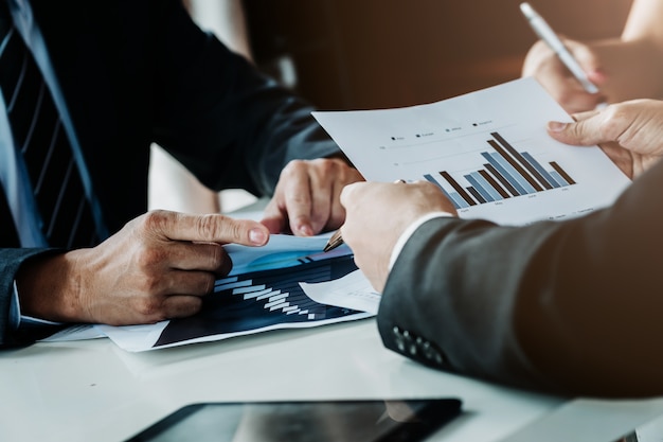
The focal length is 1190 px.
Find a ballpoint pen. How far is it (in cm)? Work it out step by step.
Position in the image: (339, 236)
Endpoints: (322, 250), (404, 179)
Size in the image = √((404 − 322)² + (250 − 179)²) = 108 px
Actual size ≈ 8.7 cm
Distance from the camera = focal length × actual size ÷ size in the image = 1190 × 8.7 ÷ 108 = 95.9 cm
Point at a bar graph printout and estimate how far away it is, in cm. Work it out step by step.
Position in the image: (483, 153)
Endpoints: (318, 121), (627, 180)
Size in the image = √((627 − 318)² + (180 − 121)²) = 315 px
Actual size ≈ 25.1 cm
Distance from the camera = focal length × actual size ÷ size in the image = 1190 × 25.1 ÷ 315 = 94.8 cm
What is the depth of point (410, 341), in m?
0.740
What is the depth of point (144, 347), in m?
0.860
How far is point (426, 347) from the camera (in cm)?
73.2
